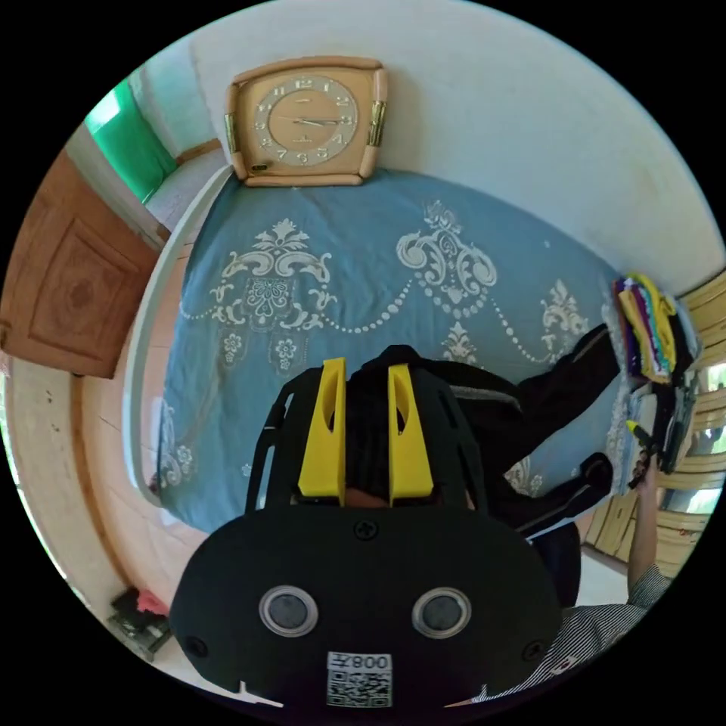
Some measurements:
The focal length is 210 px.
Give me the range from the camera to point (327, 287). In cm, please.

Around 37.2cm.

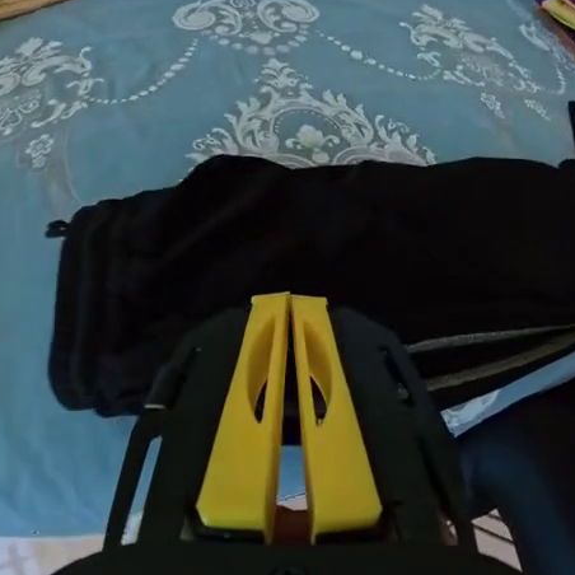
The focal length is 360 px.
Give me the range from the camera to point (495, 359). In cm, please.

Around 28.6cm.

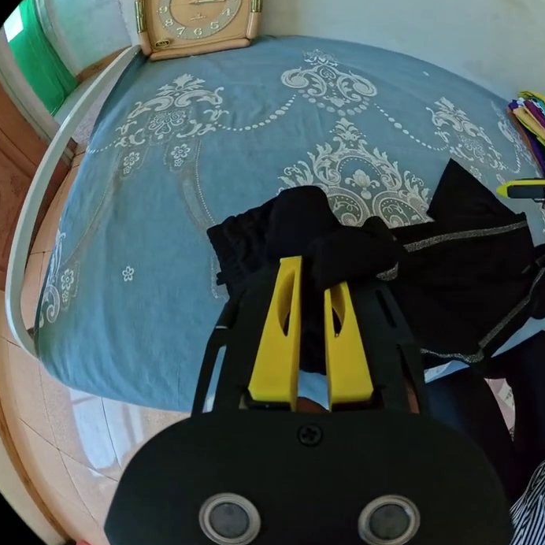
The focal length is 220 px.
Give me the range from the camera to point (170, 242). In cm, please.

Around 31.0cm.

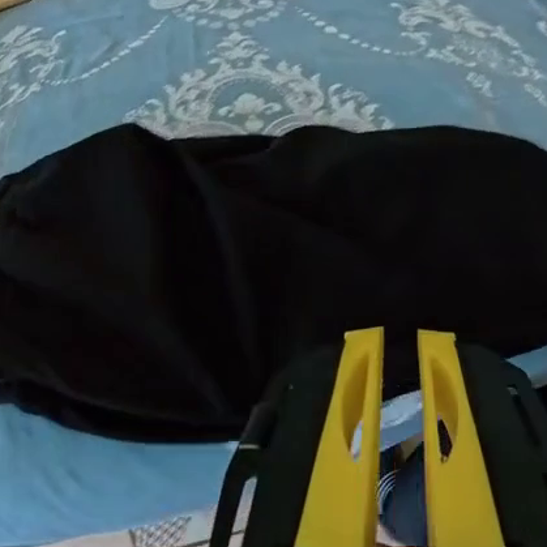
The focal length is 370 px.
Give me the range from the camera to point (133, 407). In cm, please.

Around 21.3cm.

